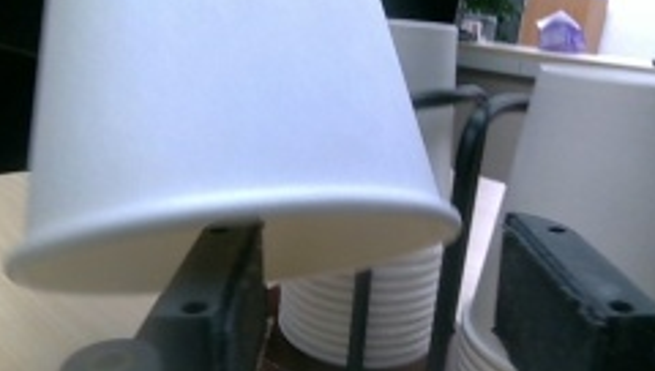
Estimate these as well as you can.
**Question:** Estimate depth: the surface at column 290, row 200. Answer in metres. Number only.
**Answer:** 0.090

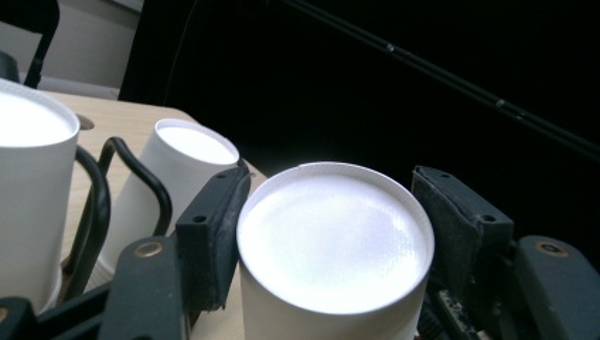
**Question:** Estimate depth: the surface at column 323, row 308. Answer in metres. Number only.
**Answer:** 0.070

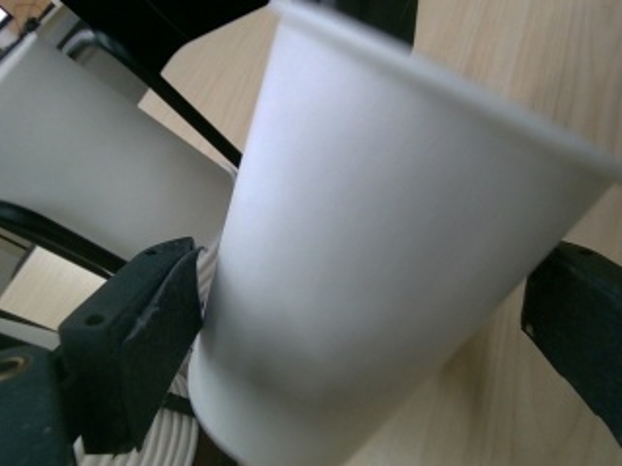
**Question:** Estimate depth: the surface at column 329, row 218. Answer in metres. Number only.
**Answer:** 0.072

